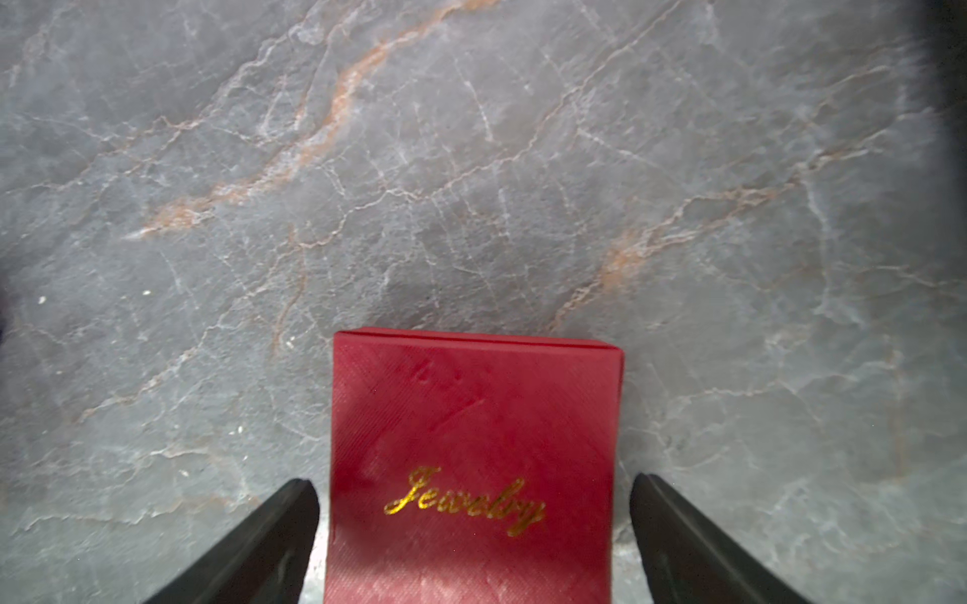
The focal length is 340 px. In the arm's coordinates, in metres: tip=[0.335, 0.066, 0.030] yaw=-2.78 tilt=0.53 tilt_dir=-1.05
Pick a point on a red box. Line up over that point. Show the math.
Red box: at (475, 424)
Where the gripper would land: (476, 493)
Offset right in the picture ≈ 0.000 m
Offset up in the picture ≈ 0.018 m
Picture right, in the arm's axes = (cos(yaw), sin(yaw)) = (cos(-2.78), sin(-2.78)) = (-0.935, -0.354)
Picture up, in the arm's axes = (-sin(yaw), cos(yaw)) = (0.354, -0.935)
Move = offset right * picture right + offset up * picture up = 0.000 * (-0.935, -0.354) + 0.018 * (0.354, -0.935) = (0.006, -0.017) m
New position = tip + move = (0.335, 0.066) + (0.006, -0.017) = (0.341, 0.049) m
Distance to move = sqrt(0.006^2 + (-0.017)^2) = 0.018 m
Lined up already (within 0.02 m)? 0.018 < 0.02, so yes
